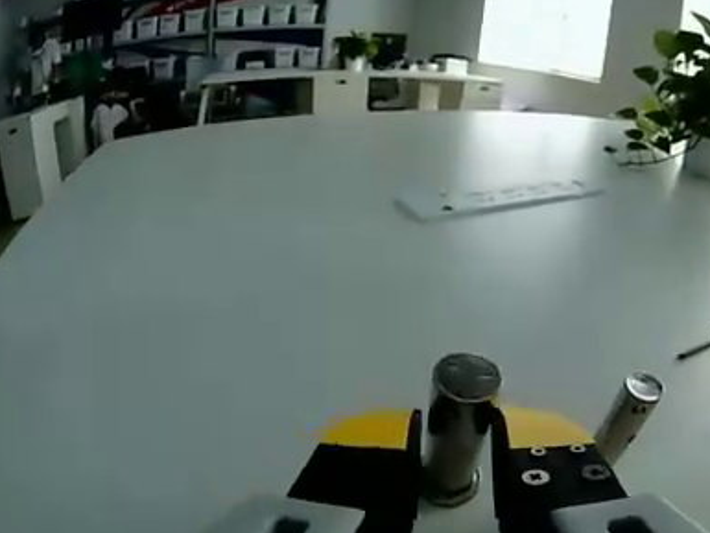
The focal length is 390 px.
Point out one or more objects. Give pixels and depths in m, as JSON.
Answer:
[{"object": "held pin", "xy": [460, 425], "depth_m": 0.103}]

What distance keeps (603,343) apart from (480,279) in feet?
0.317

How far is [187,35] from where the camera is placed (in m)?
3.878

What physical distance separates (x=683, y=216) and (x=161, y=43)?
5.215 meters

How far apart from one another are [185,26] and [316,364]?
5103mm

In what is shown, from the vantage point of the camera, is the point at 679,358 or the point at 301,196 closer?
the point at 679,358

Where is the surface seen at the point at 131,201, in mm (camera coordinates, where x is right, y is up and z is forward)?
(-263, 66, 394)

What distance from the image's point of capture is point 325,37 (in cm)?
437.0

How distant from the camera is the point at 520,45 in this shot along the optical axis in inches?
119.08

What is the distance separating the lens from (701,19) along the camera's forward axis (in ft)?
1.389

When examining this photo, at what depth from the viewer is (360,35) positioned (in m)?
2.779

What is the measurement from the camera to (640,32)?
5.781 feet

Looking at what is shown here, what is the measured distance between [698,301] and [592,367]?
5.55 inches

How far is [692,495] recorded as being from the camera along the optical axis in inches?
3.90

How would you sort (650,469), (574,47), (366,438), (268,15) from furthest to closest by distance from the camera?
(268,15) > (574,47) > (650,469) > (366,438)

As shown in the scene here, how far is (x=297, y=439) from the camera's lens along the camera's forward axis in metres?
0.157

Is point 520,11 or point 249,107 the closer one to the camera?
point 520,11

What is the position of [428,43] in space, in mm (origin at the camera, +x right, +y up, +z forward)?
(833, 2892, 4416)
